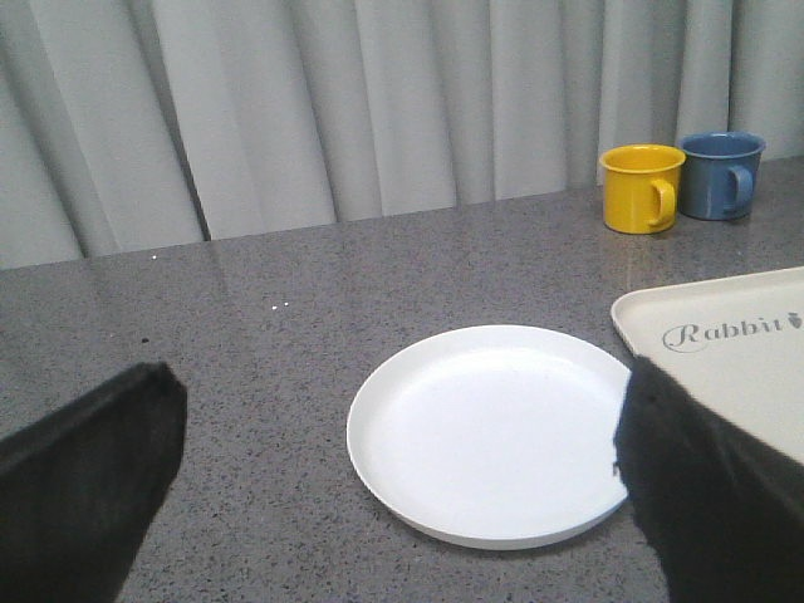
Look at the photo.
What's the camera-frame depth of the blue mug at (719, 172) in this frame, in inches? 22.8 inches.
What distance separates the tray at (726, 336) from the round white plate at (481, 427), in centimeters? The distance is about 19.0 centimeters.
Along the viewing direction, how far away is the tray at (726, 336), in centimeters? Depth: 43.8 centimeters.
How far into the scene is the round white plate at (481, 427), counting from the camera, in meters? The round white plate at (481, 427) sits about 0.400 meters away.
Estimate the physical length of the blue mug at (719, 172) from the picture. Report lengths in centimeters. Around 9.2 centimeters, longest side.
